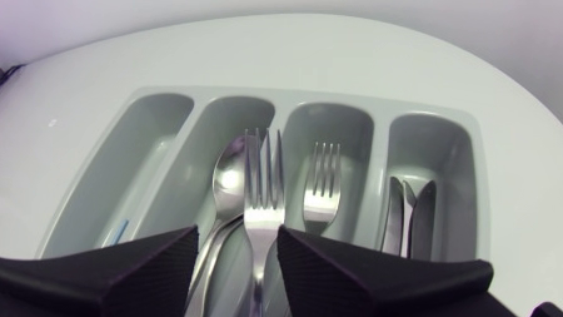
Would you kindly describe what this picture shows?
A dark gripper holds a fork above a compartmented organizer containing metal cutlery, which rests on a pale rounded surface.
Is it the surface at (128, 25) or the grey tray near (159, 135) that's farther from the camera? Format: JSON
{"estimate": "surface at (128, 25)"}
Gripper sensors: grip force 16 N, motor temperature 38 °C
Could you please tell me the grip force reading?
16 N
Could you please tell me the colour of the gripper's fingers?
Black
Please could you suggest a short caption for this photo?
Sorting cutlery with a gripper
